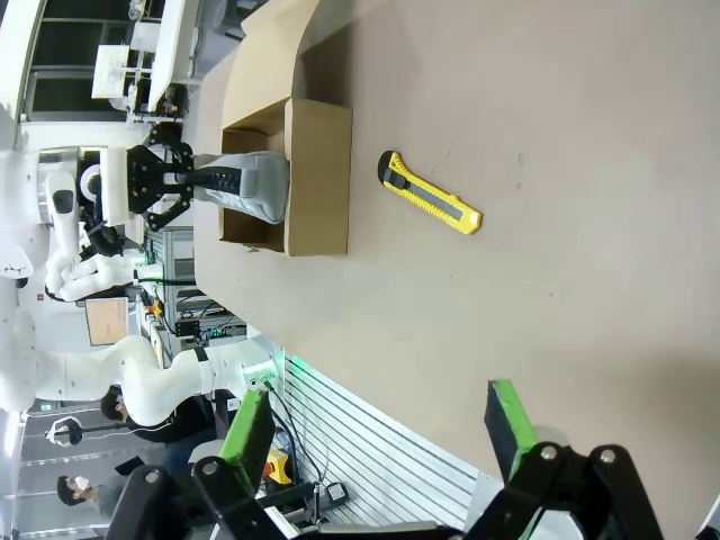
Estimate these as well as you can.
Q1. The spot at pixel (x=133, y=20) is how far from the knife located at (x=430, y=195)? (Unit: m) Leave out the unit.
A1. 5.991

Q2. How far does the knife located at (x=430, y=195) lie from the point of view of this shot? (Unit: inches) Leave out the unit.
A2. 15.0

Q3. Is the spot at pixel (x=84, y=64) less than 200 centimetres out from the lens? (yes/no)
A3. no

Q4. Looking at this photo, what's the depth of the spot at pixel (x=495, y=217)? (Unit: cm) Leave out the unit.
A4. 32.8

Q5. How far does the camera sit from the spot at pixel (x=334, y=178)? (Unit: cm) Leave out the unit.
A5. 47.3

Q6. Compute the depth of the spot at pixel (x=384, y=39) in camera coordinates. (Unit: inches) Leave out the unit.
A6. 16.3

